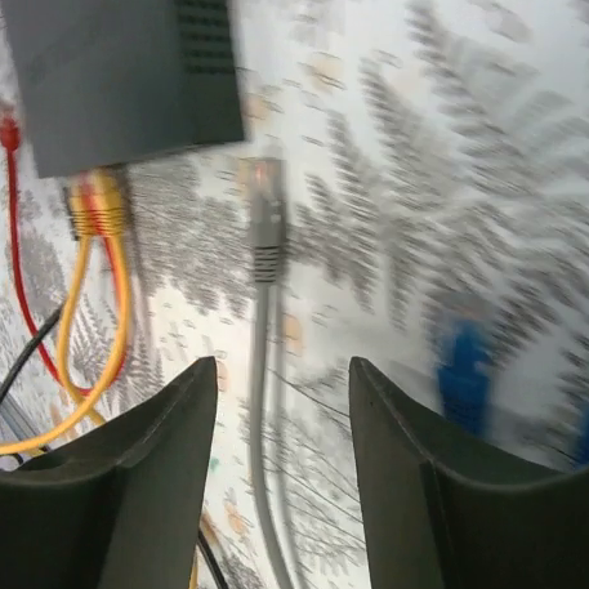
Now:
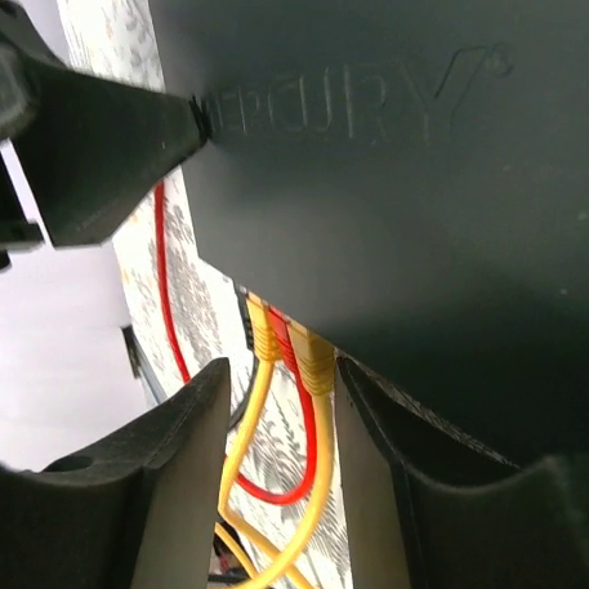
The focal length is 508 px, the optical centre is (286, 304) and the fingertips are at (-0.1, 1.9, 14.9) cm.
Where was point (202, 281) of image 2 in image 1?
[50, 243]
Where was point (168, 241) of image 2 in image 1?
[21, 230]
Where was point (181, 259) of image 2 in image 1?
[32, 239]
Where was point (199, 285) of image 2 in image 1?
[47, 250]
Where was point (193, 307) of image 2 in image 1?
[44, 277]
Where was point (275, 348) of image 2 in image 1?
[92, 224]
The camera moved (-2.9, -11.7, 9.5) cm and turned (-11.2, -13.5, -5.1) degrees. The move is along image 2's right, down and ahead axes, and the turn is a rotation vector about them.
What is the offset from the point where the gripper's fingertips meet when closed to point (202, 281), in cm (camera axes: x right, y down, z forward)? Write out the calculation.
Match in image 1: (50, 243)
Lens distortion: small
Without the rotation = (50, 243) rotated by (11.2, 13.5, 5.1) degrees = (187, 132)
Disparity in y = 132 − 281 = -149 px
Pixels from centre = 132 − 304 = -172 px
Depth = (focal length × move down − pixels from centre × move ahead) / disparity = (508 × (-11.7) − (-172) × 9.5) / (-149) = (-5943.6 − (-1634)) / (-149) = -4309.6 / (-149) = 28.9 cm
Right of the camera = (x − centre x) × depth / focal length = (202 − 286) × 28.9 / 508 = -4.8 cm
Down from the camera = (y − centre y) × depth / focal length = (281 − 304) × 28.9 / 508 = -1.3 cm
From the fingertips = (right, down, depth) − fingertips = (-4.8, -1.3, 28.9) − (-0.1, 1.9, 14.9) = (-4.7, -3.2, 14.0) cm
Between the fingers? no
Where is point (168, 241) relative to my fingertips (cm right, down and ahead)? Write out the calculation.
Match in image 1: (21, 230)
Lens distortion: small
Without the rotation = (21, 230) rotated by (11.2, 13.5, 5.1) degrees = (161, 118)
Disparity in y = 118 − 241 = -123 px
Pixels from centre = 118 − 304 = -186 px
Depth = (focal length × move down − pixels from centre × move ahead) / disparity = (508 × (-11.7) − (-186) × 9.5) / (-123) = (-5943.6 − (-1767)) / (-123) = -4176.6 / (-123) = 34.0 cm
Right of the camera = (x − centre x) × depth / focal length = (168 − 286) × 34.0 / 508 = -7.9 cm
Down from the camera = (y − centre y) × depth / focal length = (241 − 304) × 34.0 / 508 = -4.2 cm
From the fingertips = (right, down, depth) − fingertips = (-7.9, -4.2, 34.0) − (-0.1, 1.9, 14.9) = (-7.8, -6.1, 19.1) cm
Between the fingers? no
